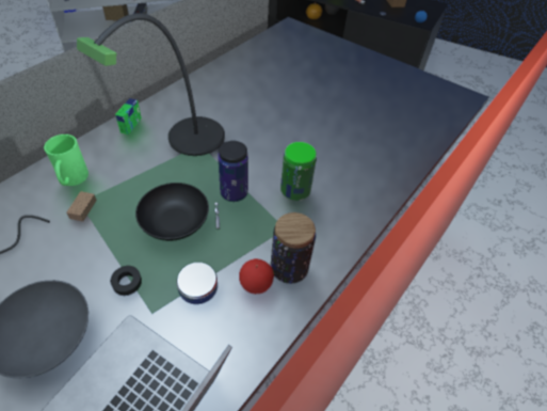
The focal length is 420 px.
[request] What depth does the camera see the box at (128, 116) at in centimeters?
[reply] Roughly 116.6 cm from the viewpoint.
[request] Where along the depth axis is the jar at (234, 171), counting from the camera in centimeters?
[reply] I'd estimate 95.8 cm.
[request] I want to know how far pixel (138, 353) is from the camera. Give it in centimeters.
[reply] It's 78.3 cm away.
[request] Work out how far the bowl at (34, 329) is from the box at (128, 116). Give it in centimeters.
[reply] Around 61.5 cm.
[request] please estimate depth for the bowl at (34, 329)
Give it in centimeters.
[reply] Roughly 80.7 cm from the viewpoint.
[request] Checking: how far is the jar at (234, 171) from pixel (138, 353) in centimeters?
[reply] Close to 43.0 cm.
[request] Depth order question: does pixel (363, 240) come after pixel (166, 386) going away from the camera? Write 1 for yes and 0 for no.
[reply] 1
